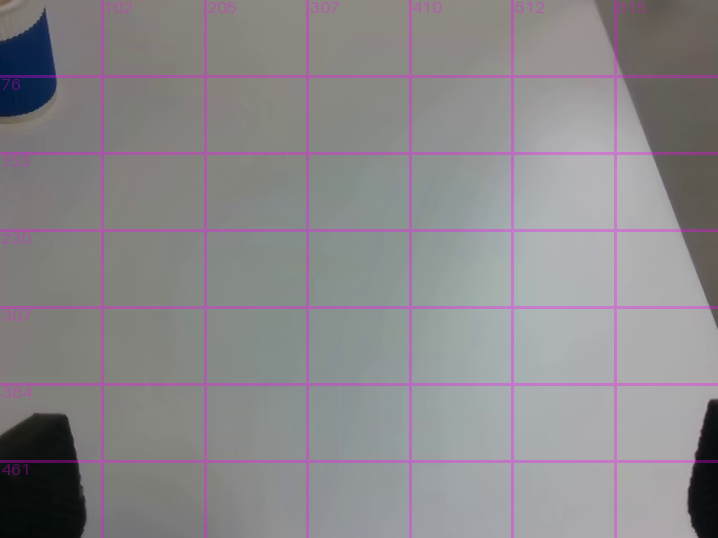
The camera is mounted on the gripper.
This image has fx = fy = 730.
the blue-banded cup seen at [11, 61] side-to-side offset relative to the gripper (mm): left 184
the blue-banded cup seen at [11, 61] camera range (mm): 376
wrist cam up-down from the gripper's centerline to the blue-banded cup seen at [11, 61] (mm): up 41
